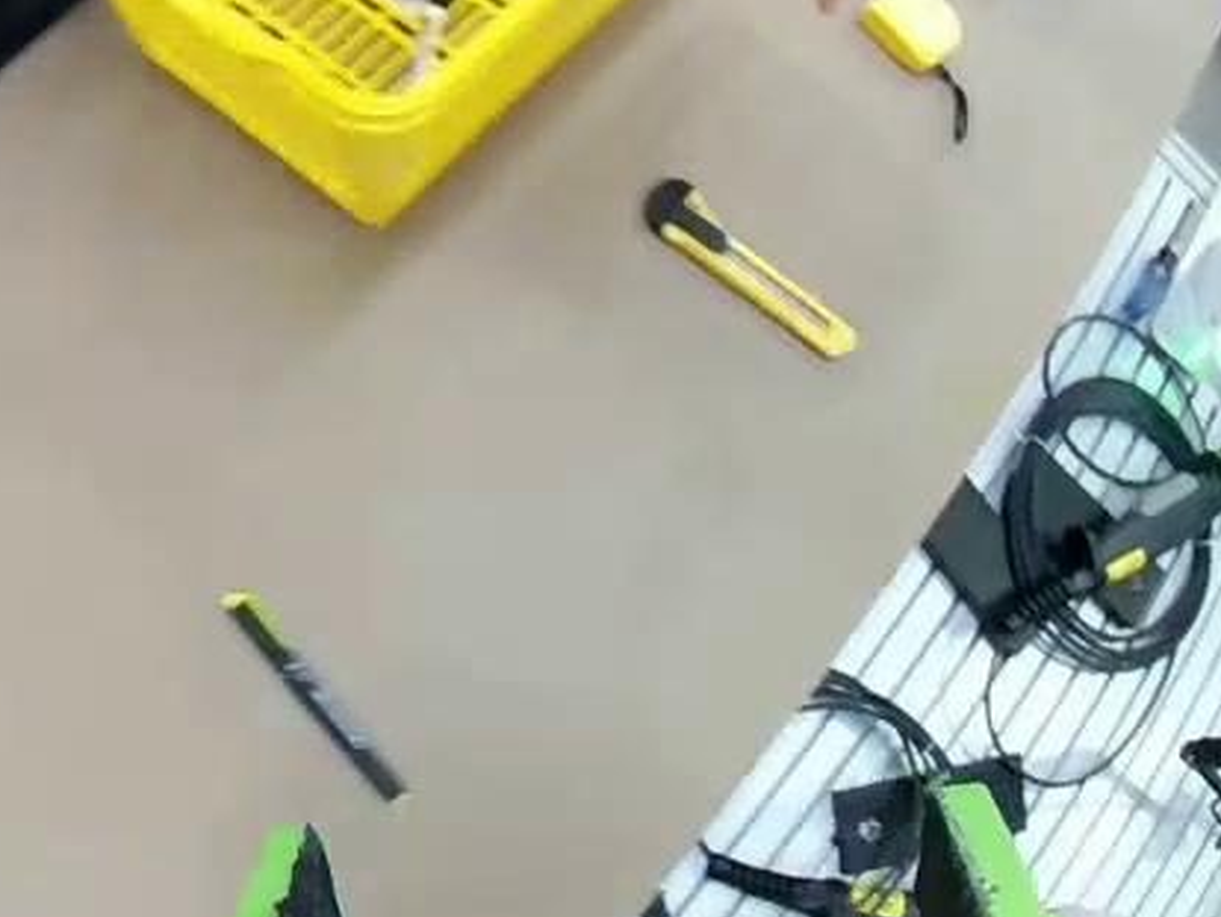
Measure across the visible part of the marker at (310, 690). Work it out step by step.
Actual span ≈ 13.0 cm
Endpoints: (229, 593), (397, 795)
Apparent span = √((397 - 229)² + (795 - 593)²) = 263 px
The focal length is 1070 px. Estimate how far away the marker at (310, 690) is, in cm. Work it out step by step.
Depth = focal length × actual span / apparent span = 1070 × 13.0 / 263 = 52.9 cm
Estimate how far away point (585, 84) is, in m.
0.606
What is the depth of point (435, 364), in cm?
55.9
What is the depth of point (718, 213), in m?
0.603
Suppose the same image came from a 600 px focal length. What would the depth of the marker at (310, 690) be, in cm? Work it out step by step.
Depth = focal length × actual span / apparent span = 600 × 13.0 / 263 = 29.7 cm
